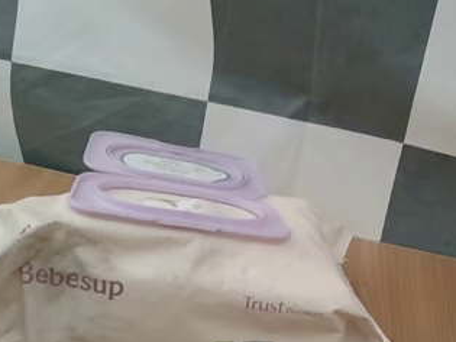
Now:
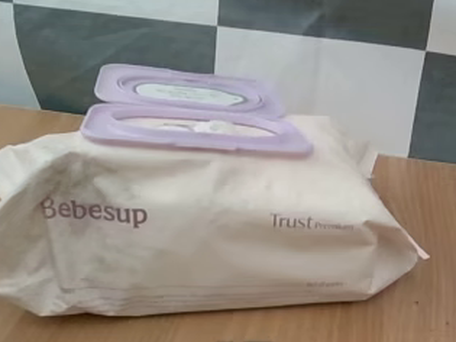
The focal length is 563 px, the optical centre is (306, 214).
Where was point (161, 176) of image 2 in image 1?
[141, 251]
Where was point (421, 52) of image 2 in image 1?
[399, 144]
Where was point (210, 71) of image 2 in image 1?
[196, 145]
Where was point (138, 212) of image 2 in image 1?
[114, 284]
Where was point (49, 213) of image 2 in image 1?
[26, 278]
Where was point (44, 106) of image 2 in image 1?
[27, 160]
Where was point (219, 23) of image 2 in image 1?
[209, 99]
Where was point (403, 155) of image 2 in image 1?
[375, 239]
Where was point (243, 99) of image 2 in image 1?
[227, 176]
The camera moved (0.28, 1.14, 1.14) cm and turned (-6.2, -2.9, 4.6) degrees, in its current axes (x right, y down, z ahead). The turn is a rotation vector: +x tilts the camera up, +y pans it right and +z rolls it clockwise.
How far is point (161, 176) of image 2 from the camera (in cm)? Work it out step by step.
Same point in image 1: (141, 251)
Lens distortion: small
Corrected for the turn = (141, 251) rotated by (6.2, 2.9, -4.6) degrees = (173, 202)
Shift in y = 202 - 176 = 26 px
Pixels from centre = 202 - 214 = -12 px
Depth = (focal length * move down - pixels from centre * move ahead) / shift = (563 * 1.14 - (-12) * 1.14) / 26 = (641.82 - (-13.68)) / 26 = 655.5 / 26 = 25.2 cm
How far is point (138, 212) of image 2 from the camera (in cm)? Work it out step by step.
Same point in image 1: (114, 284)
Lens distortion: small
Corrected for the turn = (114, 284) rotated by (6.2, 2.9, -4.6) degrees = (150, 236)
Shift in y = 236 - 212 = 24 px
Pixels from centre = 236 - 214 = 22 px
Depth = (focal length * move down - pixels from centre * move ahead) / shift = (563 * 1.14 - 22 * 1.14) / 24 = (641.82 - 25.08) / 24 = 616.74 / 24 = 25.7 cm
